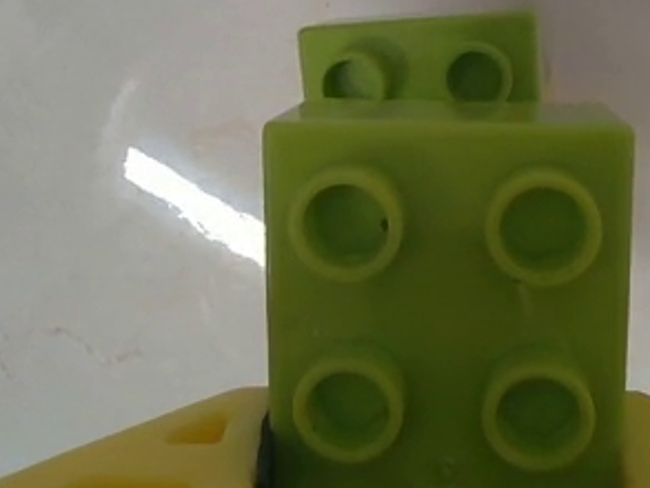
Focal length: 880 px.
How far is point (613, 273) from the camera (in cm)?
7.5
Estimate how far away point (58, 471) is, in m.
0.073
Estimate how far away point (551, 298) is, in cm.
7.6
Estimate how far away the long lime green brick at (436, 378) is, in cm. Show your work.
Real size ≈ 3.2 cm
Edges: (271, 378), (624, 378)
Apparent size = 624 - 271 = 353 px
Depth = focal length · real size / apparent size = 880 · 3.2 / 353 = 8.0 cm
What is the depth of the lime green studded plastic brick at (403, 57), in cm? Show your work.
Real size ≈ 2.5 cm
Edges: (302, 57), (537, 57)
Apparent size = 537 - 302 = 235 px
Depth = focal length · real size / apparent size = 880 · 2.5 / 235 = 9.4 cm
